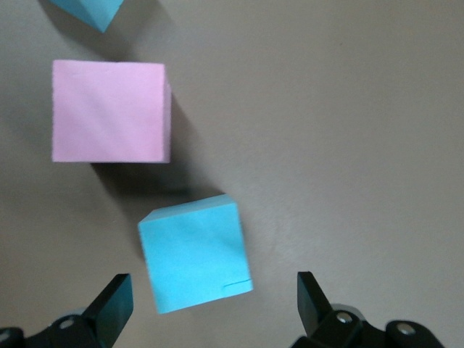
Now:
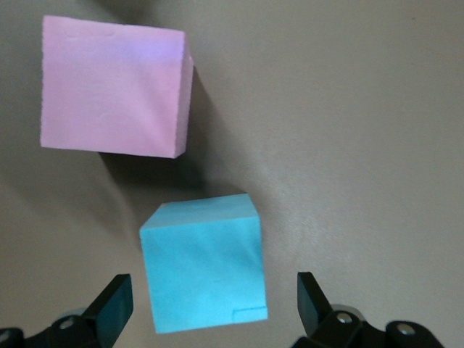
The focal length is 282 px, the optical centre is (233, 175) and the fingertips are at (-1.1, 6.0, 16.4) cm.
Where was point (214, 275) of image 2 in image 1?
[204, 257]
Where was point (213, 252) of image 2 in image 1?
[201, 237]
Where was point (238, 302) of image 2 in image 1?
[226, 278]
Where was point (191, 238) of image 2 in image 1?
[182, 226]
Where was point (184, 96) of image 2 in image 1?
[166, 114]
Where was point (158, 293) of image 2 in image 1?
[157, 278]
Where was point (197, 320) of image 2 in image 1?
[193, 298]
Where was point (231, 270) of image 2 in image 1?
[218, 250]
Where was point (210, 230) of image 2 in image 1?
[197, 217]
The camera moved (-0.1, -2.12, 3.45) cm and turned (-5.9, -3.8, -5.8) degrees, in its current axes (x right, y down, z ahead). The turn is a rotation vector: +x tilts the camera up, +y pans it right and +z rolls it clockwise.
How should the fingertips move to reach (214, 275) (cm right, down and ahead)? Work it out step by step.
In image 1: (204, 257)
Lens distortion: small
Corrected for the turn = (204, 257) rotated by (5.9, 3.8, 5.8) degrees = (217, 224)
Parallax in y = 224 - 275 = -51 px
Pixels from centre = 224 - 175 = 49 px
Depth = (focal length · move down - pixels from centre · move ahead) / parallax = (282 · (-2.12) - 49 · 3.45) / (-51) = (-597.84 - 169.05) / (-51) = -766.89 / (-51) = 15.0 cm
Right of the camera = (x - centre x) · depth / focal length = (214 - 233) · 15.0 / 282 = -1.0 cm
Down from the camera = (y - centre y) · depth / focal length = (275 - 175) · 15.0 / 282 = 5.3 cm
From the fingertips = (right, down, depth) - fingertips = (-1.0, 5.3, 15.0) - (-1.1, 6.0, 16.4) = (0.1, -0.7, -1.4) cm
Between the fingers? yes
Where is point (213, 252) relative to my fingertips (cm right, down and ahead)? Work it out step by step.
In image 1: (201, 237)
Lens distortion: small
Corrected for the turn = (201, 237) rotated by (5.9, 3.8, 5.8) degrees = (216, 204)
Parallax in y = 204 - 252 = -48 px
Pixels from centre = 204 - 175 = 29 px
Depth = (focal length · move down - pixels from centre · move ahead) / parallax = (282 · (-2.12) - 29 · 3.45) / (-48) = (-597.84 - 100.05) / (-48) = -697.89 / (-48) = 14.5 cm
Right of the camera = (x - centre x) · depth / focal length = (213 - 233) · 14.5 / 282 = -1.0 cm
Down from the camera = (y - centre y) · depth / focal length = (252 - 175) · 14.5 / 282 = 4.0 cm
From the fingertips = (right, down, depth) - fingertips = (-1.0, 4.0, 14.5) - (-1.1, 6.0, 16.4) = (0.1, -2.0, -1.9) cm
Between the fingers? no
